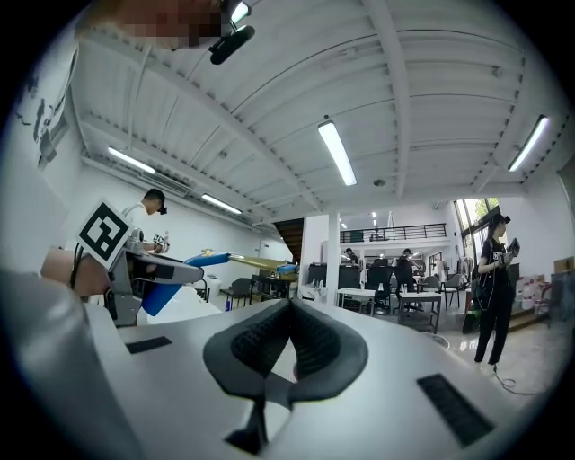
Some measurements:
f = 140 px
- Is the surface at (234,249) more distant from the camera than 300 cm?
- Yes.
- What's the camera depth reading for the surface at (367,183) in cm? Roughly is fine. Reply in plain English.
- Around 264 cm.
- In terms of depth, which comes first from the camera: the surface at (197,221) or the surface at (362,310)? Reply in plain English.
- the surface at (362,310)
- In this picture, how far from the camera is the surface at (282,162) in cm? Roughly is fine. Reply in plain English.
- Approximately 241 cm.
